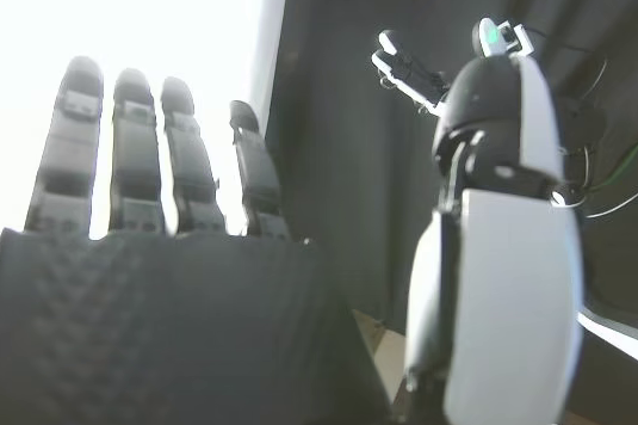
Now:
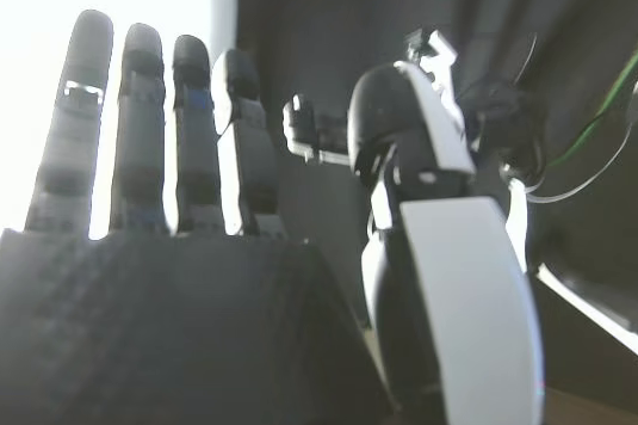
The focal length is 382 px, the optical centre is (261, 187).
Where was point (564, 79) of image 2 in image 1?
[610, 90]
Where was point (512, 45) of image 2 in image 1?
[558, 52]
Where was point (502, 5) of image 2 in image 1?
[551, 11]
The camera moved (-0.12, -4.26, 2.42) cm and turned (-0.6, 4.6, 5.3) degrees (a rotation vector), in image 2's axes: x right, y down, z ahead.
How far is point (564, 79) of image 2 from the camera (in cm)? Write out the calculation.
Match in image 1: (610, 90)
Lens distortion: too large to triangulate
Estimated depth ≈ 76.4 cm
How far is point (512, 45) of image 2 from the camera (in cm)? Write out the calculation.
Match in image 1: (558, 52)
Lens distortion: too large to triangulate
Estimated depth ≈ 77.2 cm
